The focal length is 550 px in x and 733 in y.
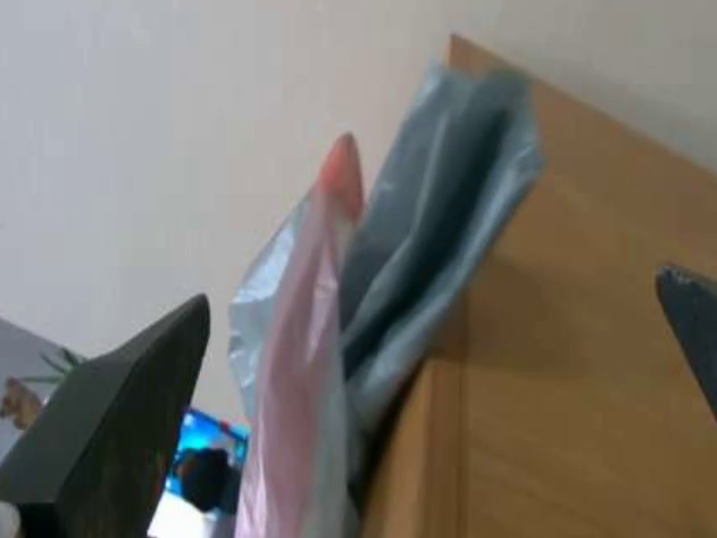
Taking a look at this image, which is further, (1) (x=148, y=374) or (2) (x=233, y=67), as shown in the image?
(2) (x=233, y=67)

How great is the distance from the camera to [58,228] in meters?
0.601

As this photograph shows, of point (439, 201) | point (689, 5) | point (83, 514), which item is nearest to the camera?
point (83, 514)

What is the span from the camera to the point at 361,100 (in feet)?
1.609

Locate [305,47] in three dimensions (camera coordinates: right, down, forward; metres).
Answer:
(-0.046, -0.145, 0.479)

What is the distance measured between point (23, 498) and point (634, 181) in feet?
1.276

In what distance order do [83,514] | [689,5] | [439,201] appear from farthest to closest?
[689,5]
[439,201]
[83,514]

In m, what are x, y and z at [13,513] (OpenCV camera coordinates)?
(-0.044, 0.024, 0.074)

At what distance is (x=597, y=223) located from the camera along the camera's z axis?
31.1 cm

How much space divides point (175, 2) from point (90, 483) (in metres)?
0.460

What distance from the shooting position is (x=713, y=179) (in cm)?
44.5

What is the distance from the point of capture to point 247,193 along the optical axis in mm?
547

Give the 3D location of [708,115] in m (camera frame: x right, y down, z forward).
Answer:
(0.302, -0.099, 0.451)

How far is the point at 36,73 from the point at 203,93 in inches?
6.38

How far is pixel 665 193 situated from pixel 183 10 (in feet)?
1.332

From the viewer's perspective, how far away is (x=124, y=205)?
0.575 m

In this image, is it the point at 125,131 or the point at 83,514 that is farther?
the point at 125,131

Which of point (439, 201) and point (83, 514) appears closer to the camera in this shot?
point (83, 514)

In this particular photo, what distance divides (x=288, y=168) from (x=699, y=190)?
1.160 feet

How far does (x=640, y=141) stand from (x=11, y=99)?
0.578 m

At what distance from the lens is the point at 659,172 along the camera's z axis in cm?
40.8

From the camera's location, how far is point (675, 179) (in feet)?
1.345

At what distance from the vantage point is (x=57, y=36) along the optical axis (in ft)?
1.674
